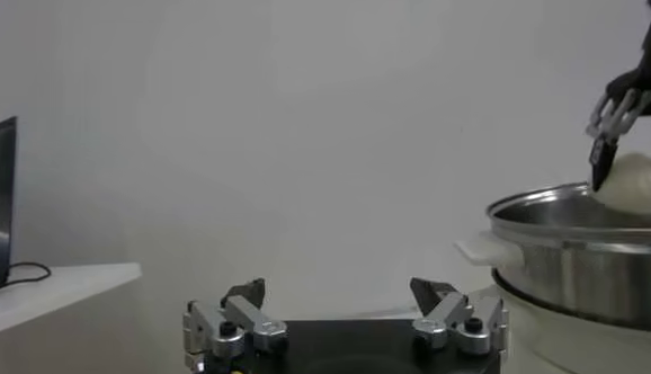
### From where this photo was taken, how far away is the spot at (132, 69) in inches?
Close to 26.7 in.

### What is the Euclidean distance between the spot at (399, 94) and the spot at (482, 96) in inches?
Looks like 5.8 in.

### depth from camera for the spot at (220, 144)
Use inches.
Depth: 27.0 in.

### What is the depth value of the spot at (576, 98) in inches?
That's 25.8 in.

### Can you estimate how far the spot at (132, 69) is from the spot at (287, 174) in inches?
13.6 in or so.

